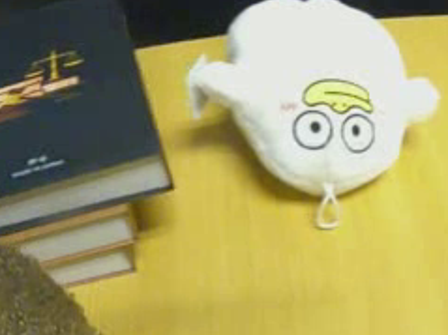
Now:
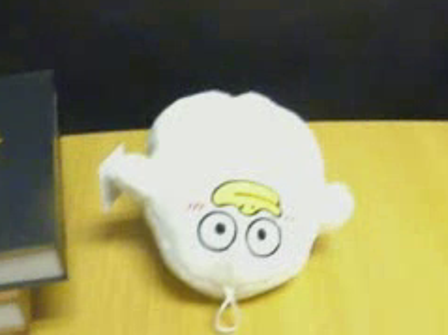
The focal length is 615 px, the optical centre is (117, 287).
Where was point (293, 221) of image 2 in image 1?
[383, 116]
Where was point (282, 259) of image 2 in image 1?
[377, 153]
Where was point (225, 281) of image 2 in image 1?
[324, 178]
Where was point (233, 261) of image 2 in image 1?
[330, 158]
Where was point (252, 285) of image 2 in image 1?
[350, 180]
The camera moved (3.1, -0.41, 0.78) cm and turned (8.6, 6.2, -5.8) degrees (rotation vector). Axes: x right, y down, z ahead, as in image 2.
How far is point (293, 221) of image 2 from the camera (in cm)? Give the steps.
Same point in image 1: (383, 116)
Lens distortion: too large to triangulate
Estimated depth: about 43.6 cm
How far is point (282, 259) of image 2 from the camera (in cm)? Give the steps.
Same point in image 1: (377, 153)
Lens distortion: too large to triangulate
Estimated depth: about 43.8 cm
